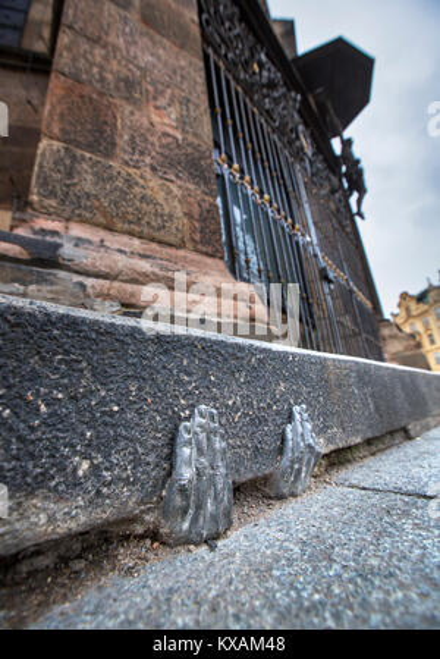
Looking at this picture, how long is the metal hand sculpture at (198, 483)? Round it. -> around 13cm
